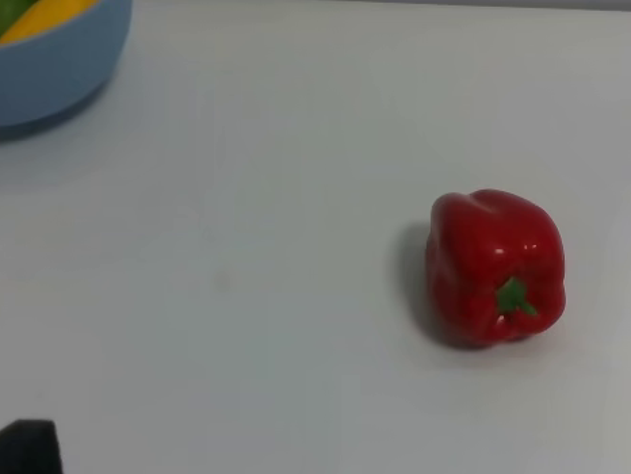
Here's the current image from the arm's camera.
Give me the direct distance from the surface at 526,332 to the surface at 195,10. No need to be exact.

roughly 0.39 m

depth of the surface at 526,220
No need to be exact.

roughly 0.43 m

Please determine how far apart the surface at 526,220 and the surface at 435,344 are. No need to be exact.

roughly 0.09 m

